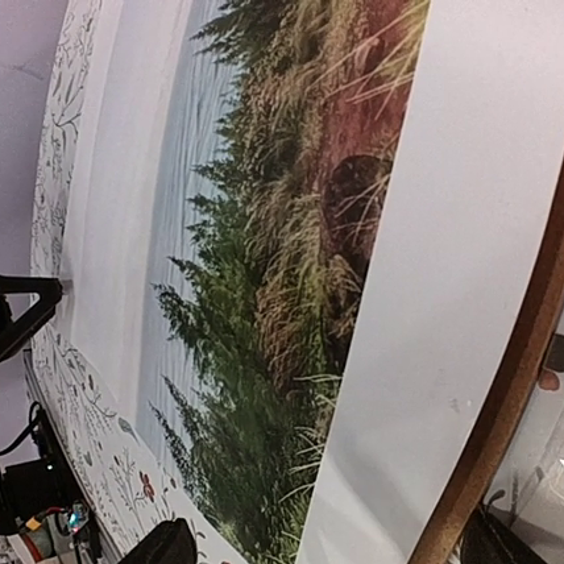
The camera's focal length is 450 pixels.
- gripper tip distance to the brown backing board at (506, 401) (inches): 2.0
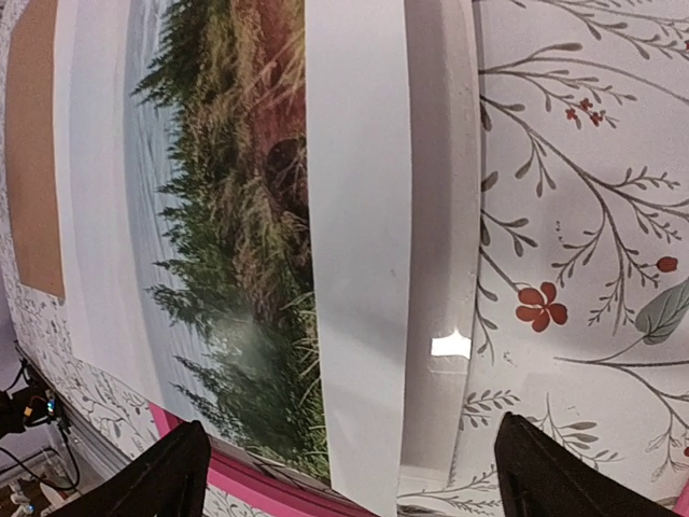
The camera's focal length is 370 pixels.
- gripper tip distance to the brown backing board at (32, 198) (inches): 17.2
